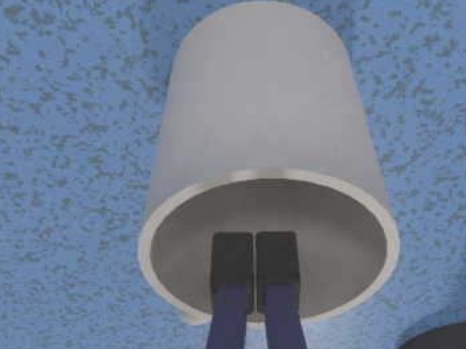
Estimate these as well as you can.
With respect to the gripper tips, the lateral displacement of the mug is 0.3 centimeters right.
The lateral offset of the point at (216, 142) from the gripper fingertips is 0.9 centimeters left.
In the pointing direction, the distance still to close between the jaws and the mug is 1.0 centimeters.
